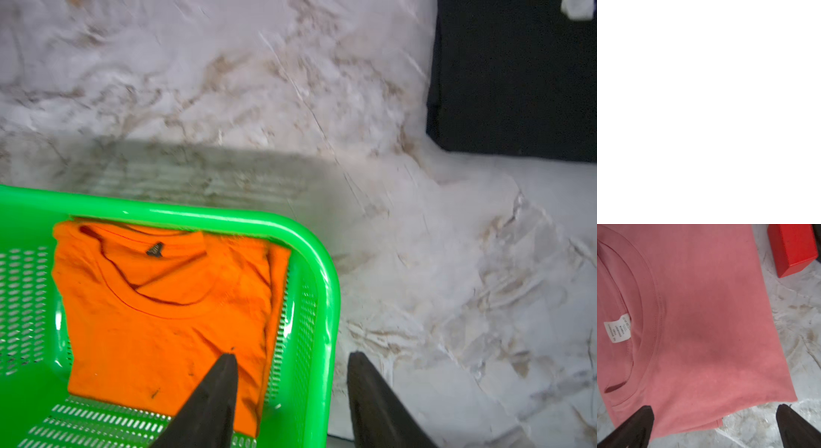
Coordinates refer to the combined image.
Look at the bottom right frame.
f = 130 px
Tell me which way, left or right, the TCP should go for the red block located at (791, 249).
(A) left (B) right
(B)
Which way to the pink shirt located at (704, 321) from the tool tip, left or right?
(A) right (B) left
(B)
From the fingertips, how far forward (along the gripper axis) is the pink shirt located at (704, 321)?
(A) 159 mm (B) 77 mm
(B)
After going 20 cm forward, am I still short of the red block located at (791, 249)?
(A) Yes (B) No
(B)
